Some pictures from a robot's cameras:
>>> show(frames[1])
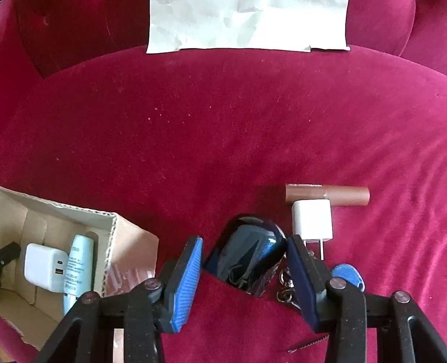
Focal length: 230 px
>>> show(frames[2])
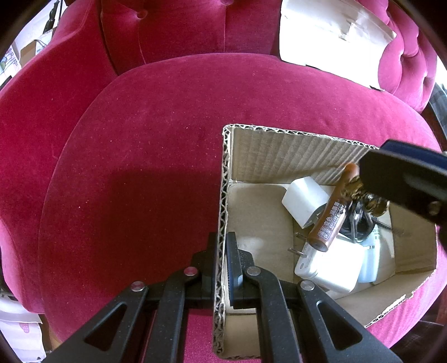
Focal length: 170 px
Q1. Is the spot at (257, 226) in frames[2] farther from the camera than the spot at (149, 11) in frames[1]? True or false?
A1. false

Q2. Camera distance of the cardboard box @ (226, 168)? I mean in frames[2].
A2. approximately 0.115 meters

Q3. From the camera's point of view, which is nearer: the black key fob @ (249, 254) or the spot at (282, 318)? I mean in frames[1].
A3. the black key fob @ (249, 254)

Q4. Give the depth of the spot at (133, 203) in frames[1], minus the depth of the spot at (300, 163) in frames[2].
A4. 0.050 meters

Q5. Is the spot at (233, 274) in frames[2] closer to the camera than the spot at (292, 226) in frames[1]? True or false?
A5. true

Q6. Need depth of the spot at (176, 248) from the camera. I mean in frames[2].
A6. approximately 0.171 meters

